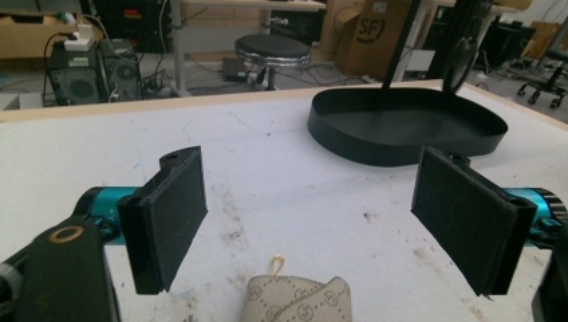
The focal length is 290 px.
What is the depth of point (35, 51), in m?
1.986
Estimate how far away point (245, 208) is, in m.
0.252
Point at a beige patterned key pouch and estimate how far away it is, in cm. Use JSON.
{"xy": [287, 298], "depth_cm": 16.4}
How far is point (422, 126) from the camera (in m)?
0.434
